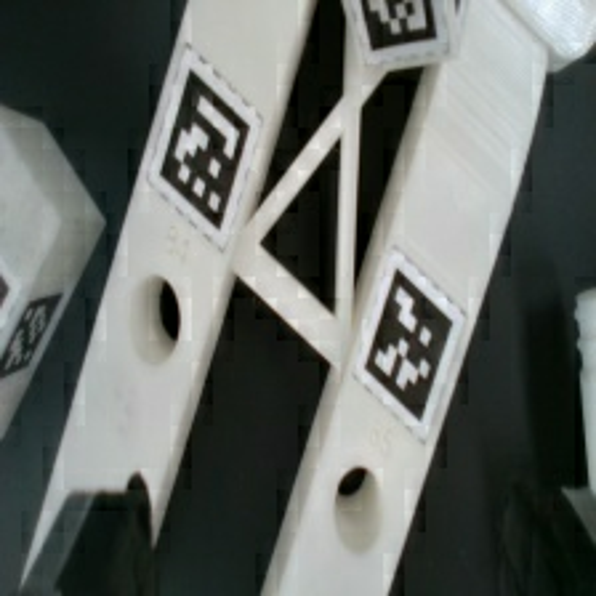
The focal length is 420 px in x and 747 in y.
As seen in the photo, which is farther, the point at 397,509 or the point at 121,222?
the point at 121,222

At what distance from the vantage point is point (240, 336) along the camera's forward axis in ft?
0.513

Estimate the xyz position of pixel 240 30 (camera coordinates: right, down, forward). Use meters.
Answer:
(-0.018, -0.044, 0.124)

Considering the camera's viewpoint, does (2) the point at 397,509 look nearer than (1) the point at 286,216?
Yes

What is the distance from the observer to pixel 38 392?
0.157 m

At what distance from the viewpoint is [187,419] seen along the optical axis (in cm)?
13.4

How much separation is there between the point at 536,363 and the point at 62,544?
0.510 feet

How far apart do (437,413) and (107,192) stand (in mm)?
122

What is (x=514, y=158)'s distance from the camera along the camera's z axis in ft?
0.412

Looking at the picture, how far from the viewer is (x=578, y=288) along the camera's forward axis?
158 millimetres

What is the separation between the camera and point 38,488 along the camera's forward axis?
158 millimetres

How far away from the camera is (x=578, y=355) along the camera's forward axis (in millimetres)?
159

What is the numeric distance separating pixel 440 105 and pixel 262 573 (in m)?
0.113

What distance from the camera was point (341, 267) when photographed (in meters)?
0.136

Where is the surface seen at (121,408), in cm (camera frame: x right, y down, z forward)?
(-5.5, 2.0, 12.9)

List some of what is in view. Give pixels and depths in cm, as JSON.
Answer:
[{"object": "diagonal brace", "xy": [315, 227], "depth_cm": 15.5}]

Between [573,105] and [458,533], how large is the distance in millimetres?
99
